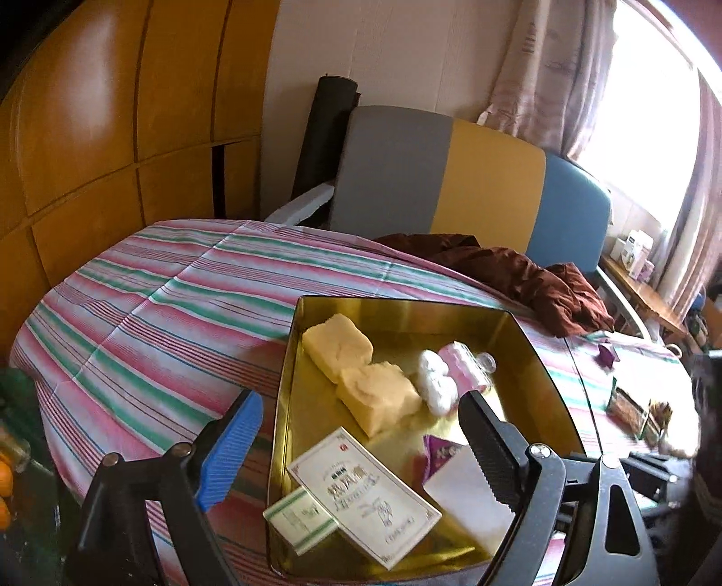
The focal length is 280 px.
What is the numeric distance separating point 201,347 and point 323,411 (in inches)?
6.67

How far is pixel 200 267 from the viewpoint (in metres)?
0.425

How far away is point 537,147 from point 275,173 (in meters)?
1.227

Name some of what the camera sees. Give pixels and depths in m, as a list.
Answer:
- purple packet (440, 451): 0.204 m
- cream box (366, 494): 0.150 m
- white block (469, 501): 0.157 m

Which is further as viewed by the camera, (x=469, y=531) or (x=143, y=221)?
(x=143, y=221)

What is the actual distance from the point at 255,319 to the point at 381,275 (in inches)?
8.76

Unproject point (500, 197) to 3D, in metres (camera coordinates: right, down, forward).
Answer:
(0.504, -0.424, 0.838)

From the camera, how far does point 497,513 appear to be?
5.93 inches

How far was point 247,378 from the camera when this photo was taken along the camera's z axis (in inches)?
10.80

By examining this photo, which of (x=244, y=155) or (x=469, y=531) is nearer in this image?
(x=469, y=531)

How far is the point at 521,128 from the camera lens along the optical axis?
827mm

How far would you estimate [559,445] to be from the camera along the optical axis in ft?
0.699

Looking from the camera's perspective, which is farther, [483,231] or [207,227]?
[483,231]

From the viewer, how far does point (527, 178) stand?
2.586 feet

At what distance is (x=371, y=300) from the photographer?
32.4 cm

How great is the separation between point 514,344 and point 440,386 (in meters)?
0.143

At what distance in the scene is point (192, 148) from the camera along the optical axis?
28.59 inches

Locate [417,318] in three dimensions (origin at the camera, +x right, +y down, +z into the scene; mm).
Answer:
(72, 3, 344)
